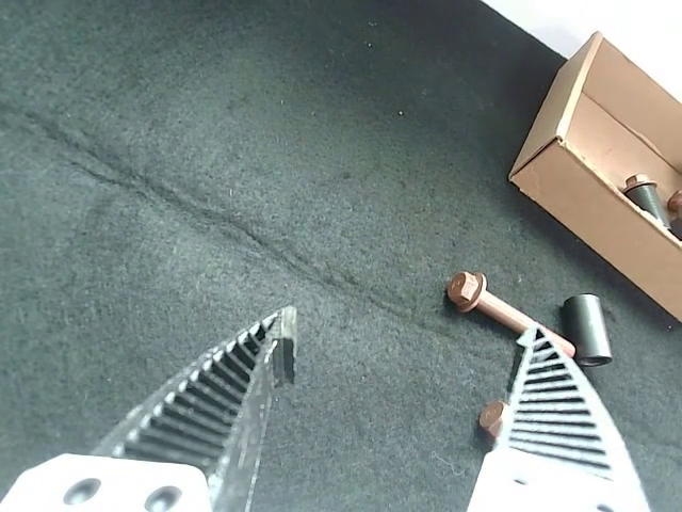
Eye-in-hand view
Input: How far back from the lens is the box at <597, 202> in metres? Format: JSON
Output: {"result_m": 0.319}
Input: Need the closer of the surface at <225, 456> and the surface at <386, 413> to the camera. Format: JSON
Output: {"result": "surface at <225, 456>"}
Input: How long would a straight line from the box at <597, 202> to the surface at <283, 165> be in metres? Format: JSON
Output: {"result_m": 0.207}
